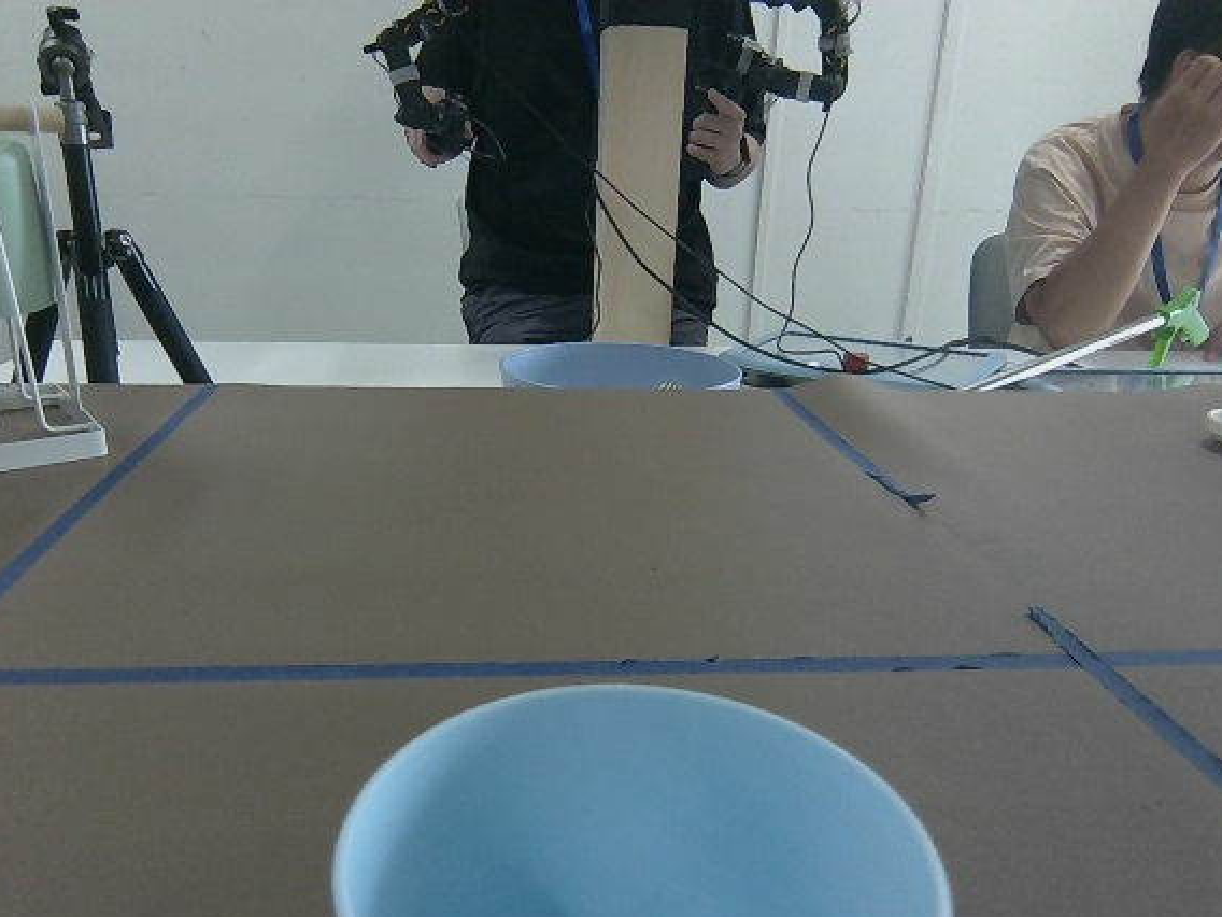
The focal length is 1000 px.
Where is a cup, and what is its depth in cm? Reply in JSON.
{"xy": [640, 862], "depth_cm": 16.7}
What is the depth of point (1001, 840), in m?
0.260
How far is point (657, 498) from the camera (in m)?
0.501
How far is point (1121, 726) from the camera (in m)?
0.314
